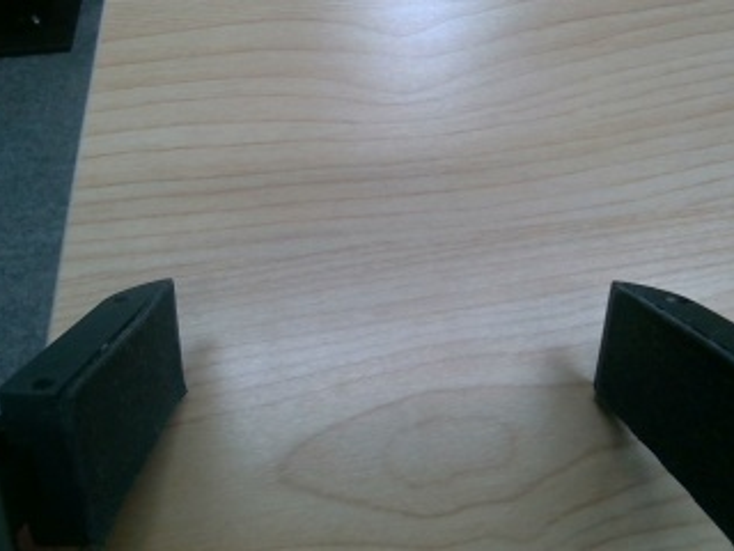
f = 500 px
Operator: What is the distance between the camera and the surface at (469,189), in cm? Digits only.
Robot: 12.5
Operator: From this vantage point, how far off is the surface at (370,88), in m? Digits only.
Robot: 0.141
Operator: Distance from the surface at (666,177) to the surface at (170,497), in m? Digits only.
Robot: 0.135
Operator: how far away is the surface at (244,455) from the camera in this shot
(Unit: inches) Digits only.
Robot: 3.6
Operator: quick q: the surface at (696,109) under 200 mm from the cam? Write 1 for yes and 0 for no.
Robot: 1
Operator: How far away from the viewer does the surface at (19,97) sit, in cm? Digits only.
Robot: 104.1
